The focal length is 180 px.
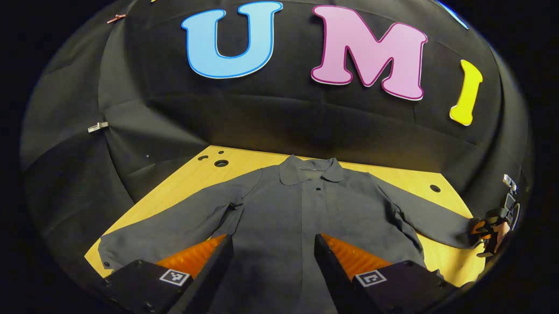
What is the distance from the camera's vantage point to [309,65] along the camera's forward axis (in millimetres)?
413

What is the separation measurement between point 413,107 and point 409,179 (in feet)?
1.016

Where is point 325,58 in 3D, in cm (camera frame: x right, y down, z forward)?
(12.5, -30.5, 38.4)

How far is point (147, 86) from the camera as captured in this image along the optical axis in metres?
0.520

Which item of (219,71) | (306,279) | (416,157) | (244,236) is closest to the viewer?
(306,279)

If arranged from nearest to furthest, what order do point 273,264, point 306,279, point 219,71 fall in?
point 306,279
point 273,264
point 219,71

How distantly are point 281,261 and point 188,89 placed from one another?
25.92 inches

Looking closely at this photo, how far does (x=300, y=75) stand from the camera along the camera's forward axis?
17.21 inches

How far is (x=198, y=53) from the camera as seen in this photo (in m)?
0.420

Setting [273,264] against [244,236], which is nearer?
[273,264]

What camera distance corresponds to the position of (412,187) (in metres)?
0.474

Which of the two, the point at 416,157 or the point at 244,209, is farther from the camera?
the point at 416,157

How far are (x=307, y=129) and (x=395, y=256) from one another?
1.606 ft

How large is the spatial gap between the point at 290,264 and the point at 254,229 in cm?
12.1

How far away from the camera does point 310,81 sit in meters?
0.444

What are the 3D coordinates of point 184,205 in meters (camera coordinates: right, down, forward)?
(-0.247, 0.143, 0.385)

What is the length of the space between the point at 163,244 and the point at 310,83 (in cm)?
59.3

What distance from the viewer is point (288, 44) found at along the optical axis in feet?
1.244

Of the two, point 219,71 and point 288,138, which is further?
point 288,138

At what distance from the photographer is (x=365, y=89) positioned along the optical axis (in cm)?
42.1

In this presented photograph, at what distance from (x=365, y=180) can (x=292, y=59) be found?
46.6 centimetres

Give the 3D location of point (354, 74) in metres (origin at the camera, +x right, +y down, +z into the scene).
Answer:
(0.211, -0.262, 0.398)

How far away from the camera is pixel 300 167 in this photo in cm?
59.3
